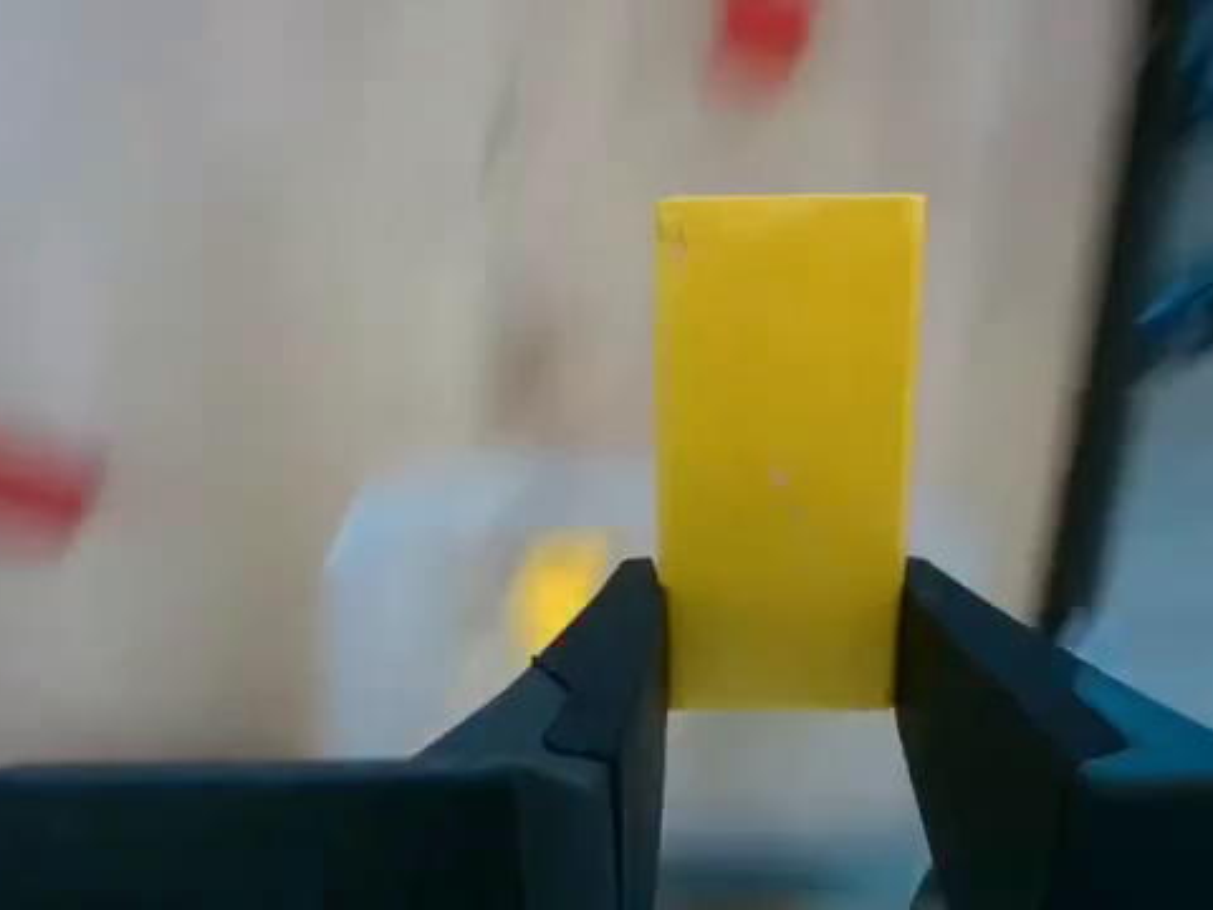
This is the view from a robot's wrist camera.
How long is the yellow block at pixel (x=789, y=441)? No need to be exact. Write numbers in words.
fifty-six millimetres
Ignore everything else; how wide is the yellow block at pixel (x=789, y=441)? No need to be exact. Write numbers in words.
twenty-eight millimetres
